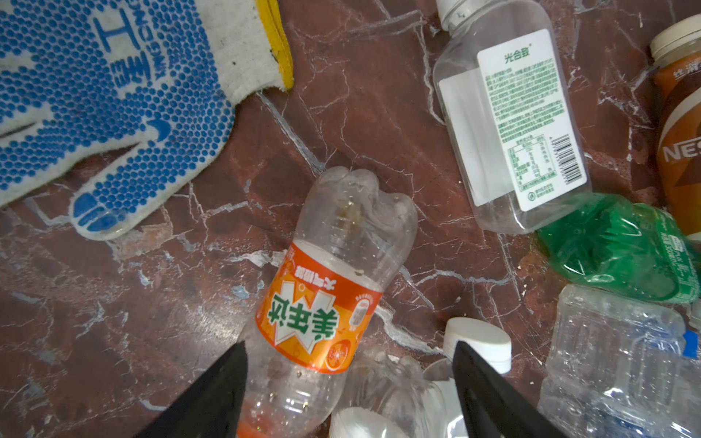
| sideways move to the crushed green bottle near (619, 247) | 17.0 cm right |
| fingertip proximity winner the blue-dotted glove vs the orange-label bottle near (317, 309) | the orange-label bottle |
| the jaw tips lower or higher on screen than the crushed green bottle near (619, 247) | lower |
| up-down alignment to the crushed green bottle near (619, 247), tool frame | 0.4 cm up |
